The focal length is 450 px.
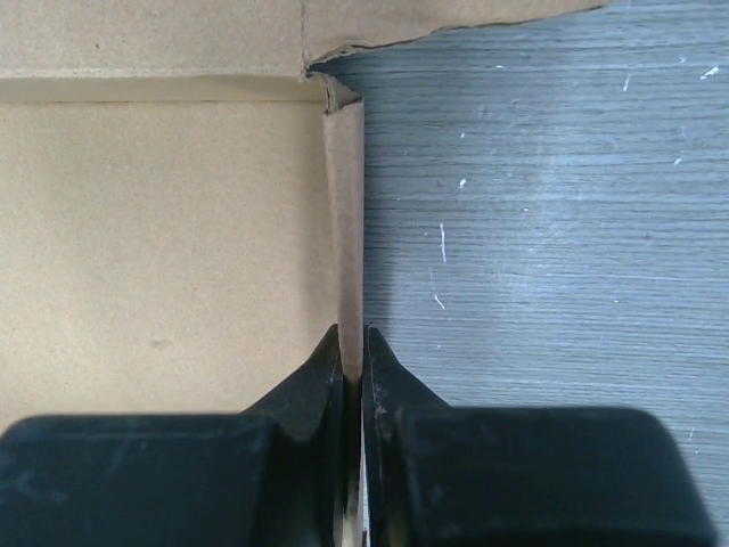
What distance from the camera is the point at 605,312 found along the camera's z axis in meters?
0.186

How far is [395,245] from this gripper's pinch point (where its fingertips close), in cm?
5.0

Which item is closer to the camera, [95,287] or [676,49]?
[676,49]

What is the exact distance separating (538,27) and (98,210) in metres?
0.173

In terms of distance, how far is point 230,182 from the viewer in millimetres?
167

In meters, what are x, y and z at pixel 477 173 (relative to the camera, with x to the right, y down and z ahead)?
(0.045, -0.040, 0.169)

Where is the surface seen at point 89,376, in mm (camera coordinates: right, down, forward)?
(-124, 45, 205)

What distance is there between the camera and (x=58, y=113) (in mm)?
161

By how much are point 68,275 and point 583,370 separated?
226 mm

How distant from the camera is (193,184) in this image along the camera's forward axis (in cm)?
16.8

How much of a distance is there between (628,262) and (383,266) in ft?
0.320

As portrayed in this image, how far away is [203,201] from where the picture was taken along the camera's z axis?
0.170 meters

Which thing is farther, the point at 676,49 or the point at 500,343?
the point at 500,343

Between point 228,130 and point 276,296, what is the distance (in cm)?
6.6

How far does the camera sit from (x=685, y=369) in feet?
0.631

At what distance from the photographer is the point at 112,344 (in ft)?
0.647

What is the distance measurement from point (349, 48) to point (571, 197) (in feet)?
0.322

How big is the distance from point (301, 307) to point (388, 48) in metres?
0.102

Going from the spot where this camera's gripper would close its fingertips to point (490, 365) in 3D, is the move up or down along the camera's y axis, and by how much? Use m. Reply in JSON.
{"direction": "down", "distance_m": 0.021}

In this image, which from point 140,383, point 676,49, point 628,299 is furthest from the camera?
point 140,383

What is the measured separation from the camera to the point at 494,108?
159mm

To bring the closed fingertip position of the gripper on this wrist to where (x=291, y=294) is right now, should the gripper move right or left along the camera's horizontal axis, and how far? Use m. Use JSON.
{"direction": "left", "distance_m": 0.025}

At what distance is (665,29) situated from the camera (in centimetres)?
14.4

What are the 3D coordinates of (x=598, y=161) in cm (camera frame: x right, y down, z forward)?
(8.8, -4.3, 16.3)

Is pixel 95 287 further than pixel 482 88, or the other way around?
pixel 95 287

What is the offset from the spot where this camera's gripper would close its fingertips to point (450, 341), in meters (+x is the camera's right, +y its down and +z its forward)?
(0.043, 0.010, 0.050)

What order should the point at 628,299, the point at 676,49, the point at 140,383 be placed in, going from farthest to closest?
the point at 140,383 > the point at 628,299 > the point at 676,49
